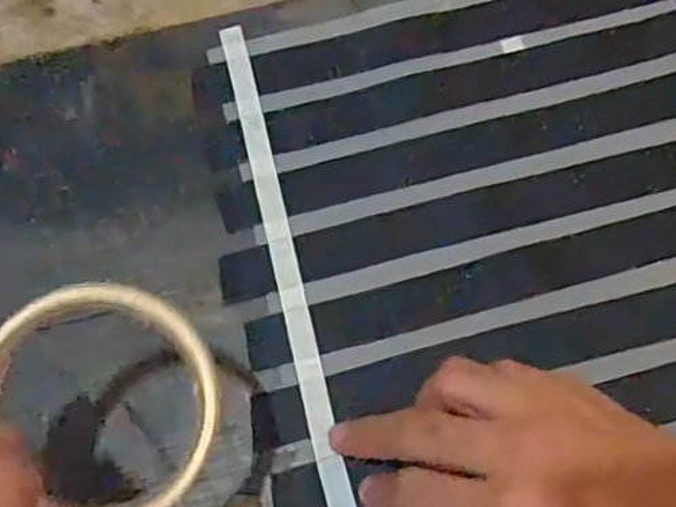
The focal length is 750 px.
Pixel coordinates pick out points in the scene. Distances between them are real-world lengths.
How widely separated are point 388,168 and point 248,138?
7.8 cm

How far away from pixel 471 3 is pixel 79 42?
0.217 metres

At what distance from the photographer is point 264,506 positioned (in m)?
0.342

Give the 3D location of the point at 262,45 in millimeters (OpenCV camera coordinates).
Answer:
(-39, -113, 414)

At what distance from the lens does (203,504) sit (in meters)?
0.341

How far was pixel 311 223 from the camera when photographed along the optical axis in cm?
39.1

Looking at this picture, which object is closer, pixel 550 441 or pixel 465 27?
pixel 550 441

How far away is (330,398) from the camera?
0.354m

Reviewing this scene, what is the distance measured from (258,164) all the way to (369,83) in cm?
7.6

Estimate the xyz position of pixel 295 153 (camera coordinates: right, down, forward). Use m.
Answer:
(-0.021, -0.053, 0.403)

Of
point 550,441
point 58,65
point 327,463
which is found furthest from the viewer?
point 58,65

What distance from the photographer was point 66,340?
1.170 ft

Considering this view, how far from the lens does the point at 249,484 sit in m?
0.345

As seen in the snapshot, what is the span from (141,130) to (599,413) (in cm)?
27.1

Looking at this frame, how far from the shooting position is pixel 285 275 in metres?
0.376

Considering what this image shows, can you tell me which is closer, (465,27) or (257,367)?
(257,367)

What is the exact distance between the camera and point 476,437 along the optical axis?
283 mm

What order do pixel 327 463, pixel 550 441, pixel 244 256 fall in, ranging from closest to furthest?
1. pixel 550 441
2. pixel 327 463
3. pixel 244 256

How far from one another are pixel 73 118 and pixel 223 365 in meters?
0.160

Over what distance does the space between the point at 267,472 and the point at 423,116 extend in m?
0.204

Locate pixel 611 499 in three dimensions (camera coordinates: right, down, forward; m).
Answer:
(0.102, 0.091, 0.274)

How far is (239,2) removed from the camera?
0.428m
